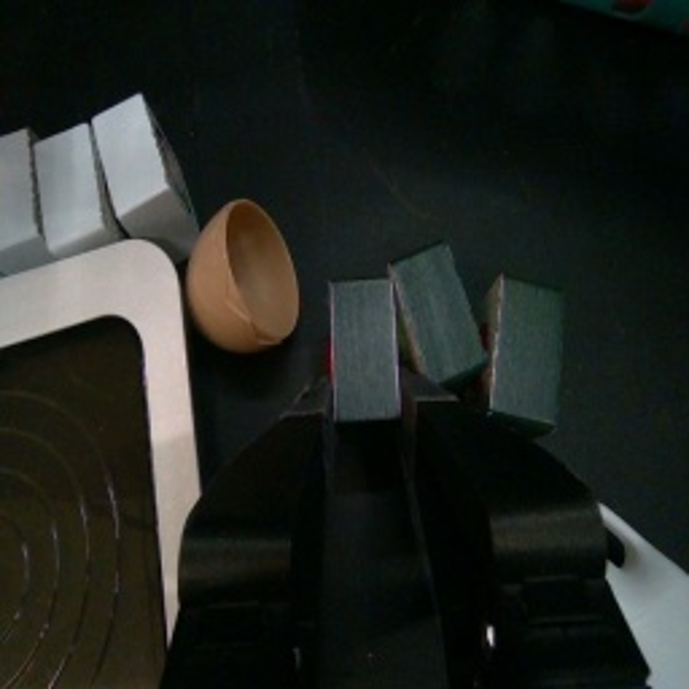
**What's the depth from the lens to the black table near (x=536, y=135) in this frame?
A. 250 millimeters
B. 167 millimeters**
B. 167 millimeters

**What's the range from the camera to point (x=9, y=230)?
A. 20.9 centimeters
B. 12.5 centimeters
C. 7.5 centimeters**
B. 12.5 centimeters

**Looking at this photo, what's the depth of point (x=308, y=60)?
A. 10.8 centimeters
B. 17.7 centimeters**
B. 17.7 centimeters

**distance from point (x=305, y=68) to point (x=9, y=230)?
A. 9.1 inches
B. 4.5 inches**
B. 4.5 inches

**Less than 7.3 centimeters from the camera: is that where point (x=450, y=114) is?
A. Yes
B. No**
B. No

